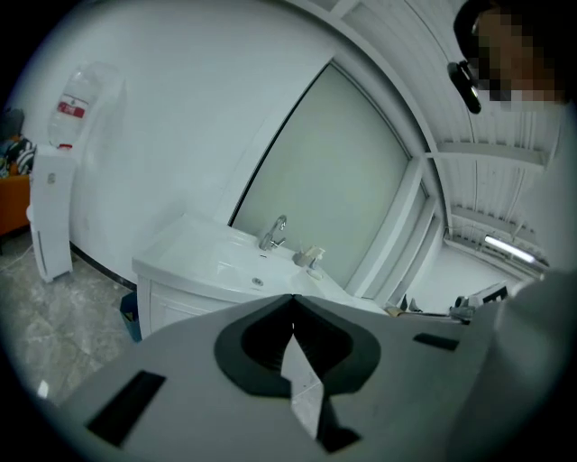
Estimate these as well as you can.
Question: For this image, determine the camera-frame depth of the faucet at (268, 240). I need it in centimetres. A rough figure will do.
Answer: 85

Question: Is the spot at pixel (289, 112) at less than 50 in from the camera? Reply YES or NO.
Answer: YES

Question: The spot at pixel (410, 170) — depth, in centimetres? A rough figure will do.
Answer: 141

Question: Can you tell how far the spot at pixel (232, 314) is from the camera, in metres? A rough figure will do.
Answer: 0.07

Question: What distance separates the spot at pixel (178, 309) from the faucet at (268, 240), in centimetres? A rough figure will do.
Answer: 59

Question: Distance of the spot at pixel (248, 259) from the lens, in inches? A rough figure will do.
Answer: 28

